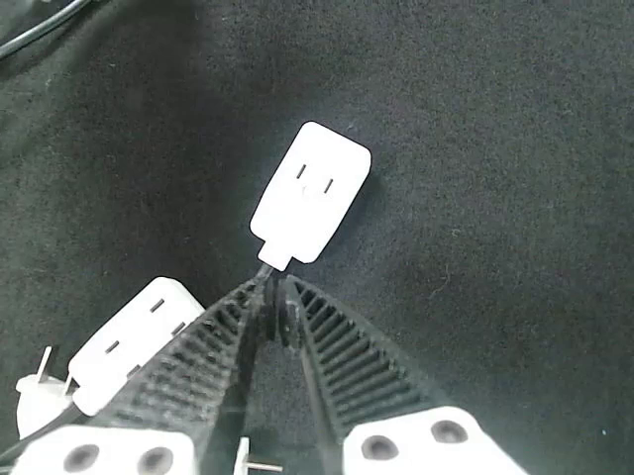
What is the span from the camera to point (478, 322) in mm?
173

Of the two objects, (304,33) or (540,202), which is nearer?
(540,202)

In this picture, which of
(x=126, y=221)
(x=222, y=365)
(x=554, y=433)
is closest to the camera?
(x=222, y=365)

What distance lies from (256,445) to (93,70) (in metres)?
0.180

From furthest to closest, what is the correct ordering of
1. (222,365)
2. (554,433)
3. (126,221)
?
(126,221) > (554,433) > (222,365)

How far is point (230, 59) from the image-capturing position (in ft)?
0.671

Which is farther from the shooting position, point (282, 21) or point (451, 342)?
point (282, 21)

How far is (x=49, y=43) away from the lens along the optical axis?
0.215 m

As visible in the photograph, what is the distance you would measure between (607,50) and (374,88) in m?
0.098

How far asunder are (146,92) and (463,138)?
0.463 ft

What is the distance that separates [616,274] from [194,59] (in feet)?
0.646

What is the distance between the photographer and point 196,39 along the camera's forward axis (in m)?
0.208

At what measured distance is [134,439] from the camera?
73mm

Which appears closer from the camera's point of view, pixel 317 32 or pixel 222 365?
pixel 222 365

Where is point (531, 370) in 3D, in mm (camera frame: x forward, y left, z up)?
(168, -82, -52)

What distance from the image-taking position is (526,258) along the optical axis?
176 millimetres

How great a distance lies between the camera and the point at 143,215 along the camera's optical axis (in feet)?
0.637

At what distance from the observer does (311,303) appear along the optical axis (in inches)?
4.74

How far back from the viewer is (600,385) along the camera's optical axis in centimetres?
16.5

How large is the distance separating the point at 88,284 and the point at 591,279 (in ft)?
0.661

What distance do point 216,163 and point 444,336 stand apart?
11.8 cm

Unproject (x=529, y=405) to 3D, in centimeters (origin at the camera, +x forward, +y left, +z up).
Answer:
(16.6, -8.0, -6.4)

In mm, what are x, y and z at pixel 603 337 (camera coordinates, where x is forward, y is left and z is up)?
(168, -109, -40)
